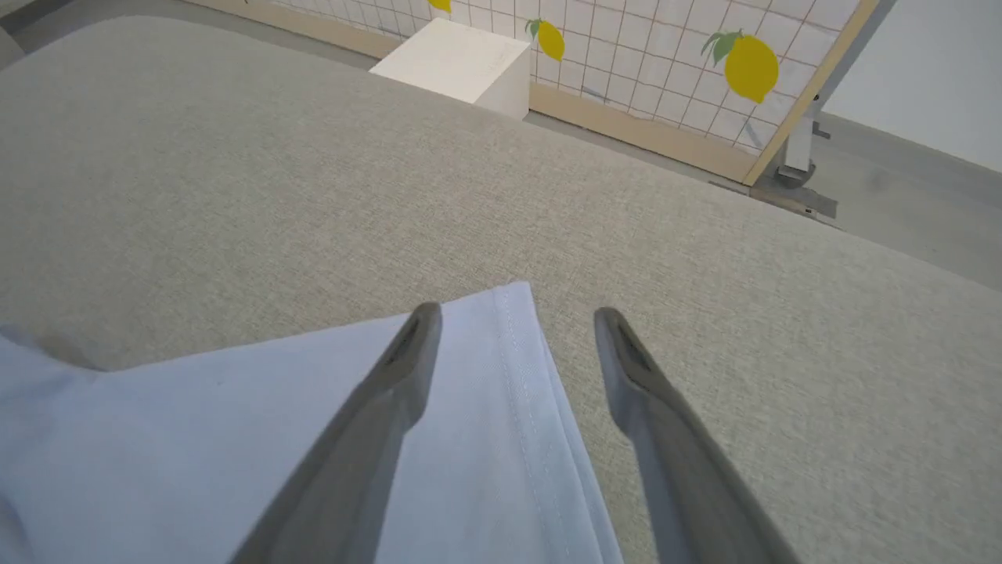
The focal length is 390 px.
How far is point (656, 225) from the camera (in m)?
0.228
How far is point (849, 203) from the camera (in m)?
0.733
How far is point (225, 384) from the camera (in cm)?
17.3
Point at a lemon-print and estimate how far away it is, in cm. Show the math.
Pixel: (753, 65)
Opposite edges: (709, 37), (774, 85)
Apparent size = √((774 - 709)² + (85 - 37)²) = 81 px
True size ≈ 12.3 cm
Depth = focal length × true size / apparent size = 390 × 12.3 / 81 = 59.2 cm
